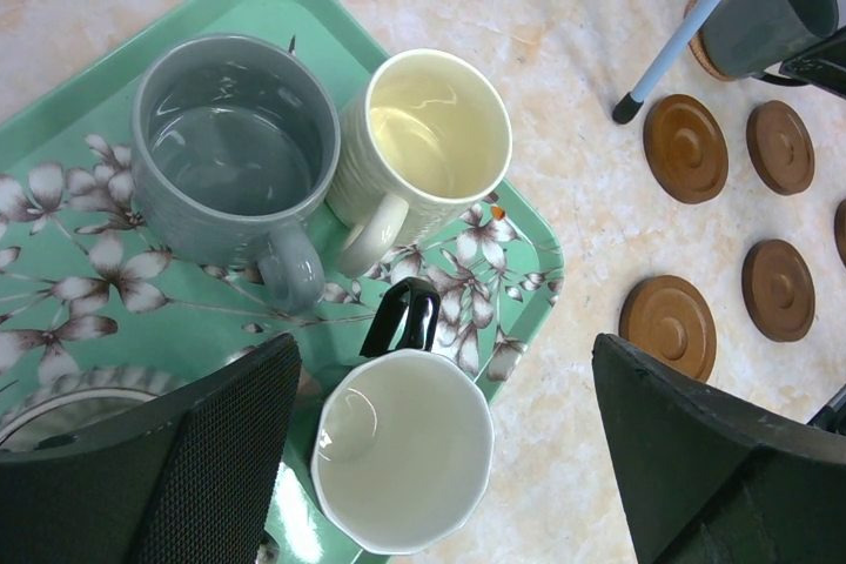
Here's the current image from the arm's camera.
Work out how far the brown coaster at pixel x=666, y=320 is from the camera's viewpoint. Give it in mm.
Roughly 447 millimetres
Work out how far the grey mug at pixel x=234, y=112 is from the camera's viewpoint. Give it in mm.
Roughly 304 millimetres
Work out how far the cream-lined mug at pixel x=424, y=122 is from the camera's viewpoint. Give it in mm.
Roughly 353 millimetres
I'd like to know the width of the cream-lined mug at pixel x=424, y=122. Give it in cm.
Roughly 8.4 centimetres
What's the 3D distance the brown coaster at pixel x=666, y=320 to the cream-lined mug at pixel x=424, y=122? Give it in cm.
Roughly 27.2 centimetres
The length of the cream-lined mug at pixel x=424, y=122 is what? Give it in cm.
Roughly 12.1 centimetres
